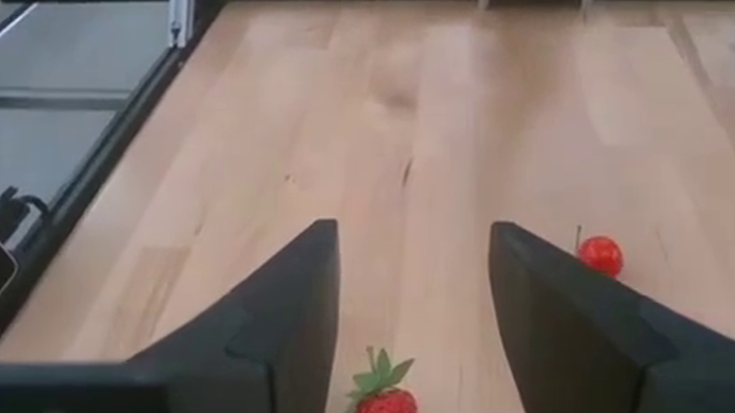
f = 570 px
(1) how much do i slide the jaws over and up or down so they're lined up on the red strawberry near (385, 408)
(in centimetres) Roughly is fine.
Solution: left by 0; down by 15
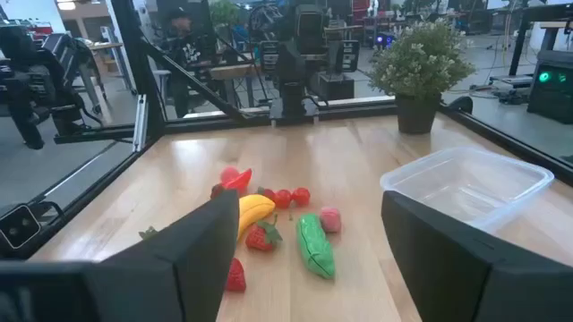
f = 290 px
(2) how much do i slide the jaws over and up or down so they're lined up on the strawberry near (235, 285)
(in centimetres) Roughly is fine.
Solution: left by 6; down by 16
